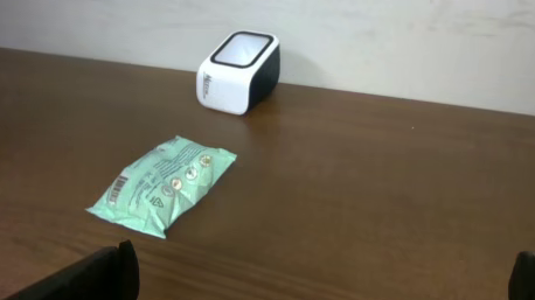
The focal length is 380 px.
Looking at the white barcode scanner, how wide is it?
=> Width-wise, the white barcode scanner comes in at 12.6 centimetres.
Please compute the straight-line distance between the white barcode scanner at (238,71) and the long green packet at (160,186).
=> The actual distance between the white barcode scanner at (238,71) and the long green packet at (160,186) is close to 23.5 centimetres.
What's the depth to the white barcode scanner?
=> The camera is separated from the white barcode scanner by 52.6 centimetres.
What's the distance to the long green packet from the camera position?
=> The long green packet sits 33.5 centimetres from the camera.
